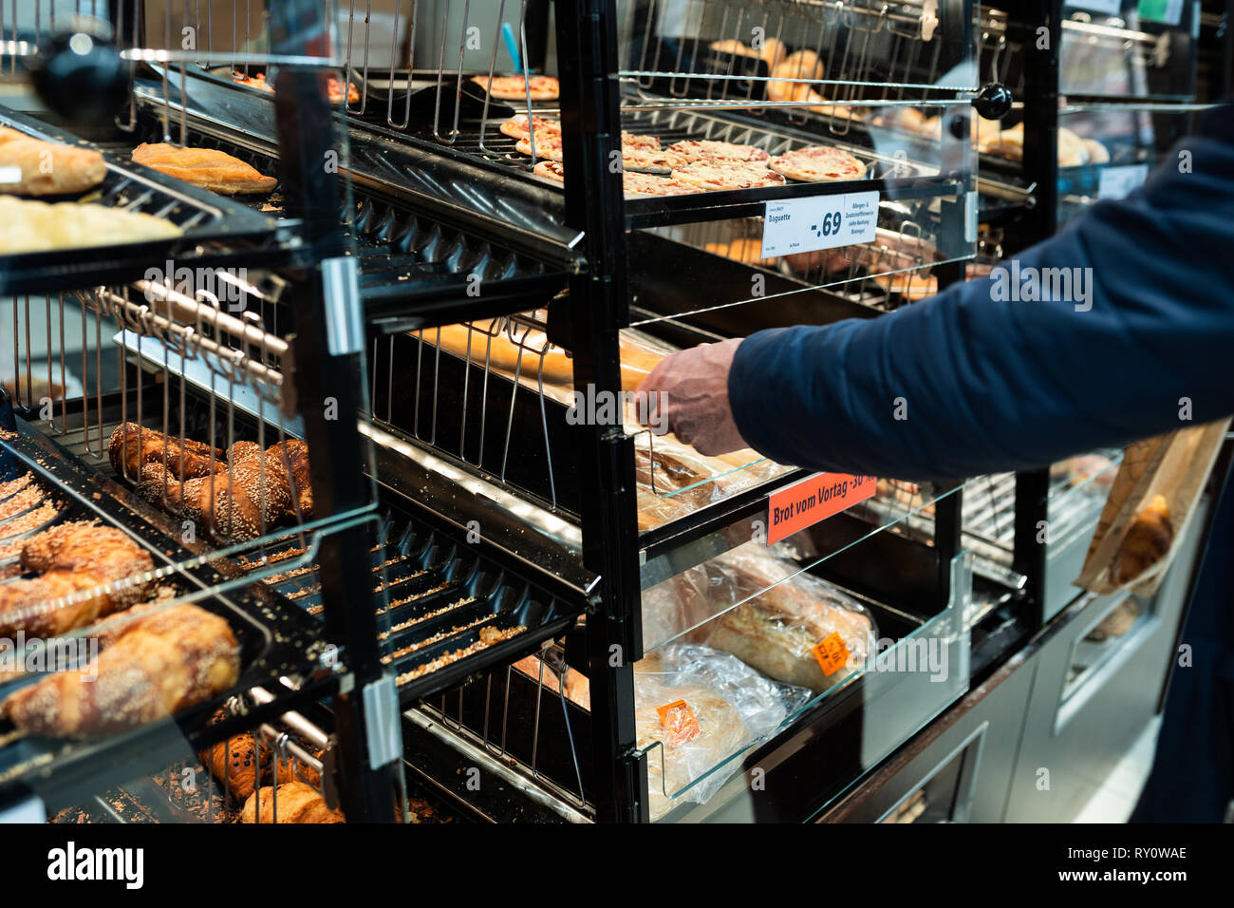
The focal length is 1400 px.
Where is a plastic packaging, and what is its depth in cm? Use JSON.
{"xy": [702, 719], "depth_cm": 160.8}
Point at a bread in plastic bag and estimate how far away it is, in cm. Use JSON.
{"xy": [764, 616], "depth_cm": 177.0}
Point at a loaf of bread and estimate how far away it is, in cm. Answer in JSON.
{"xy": [533, 352], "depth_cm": 153.1}
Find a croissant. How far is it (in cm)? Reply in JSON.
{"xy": [160, 451], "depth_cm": 147.3}
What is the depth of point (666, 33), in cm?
233.3
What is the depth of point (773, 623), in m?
1.757
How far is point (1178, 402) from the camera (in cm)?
113.0
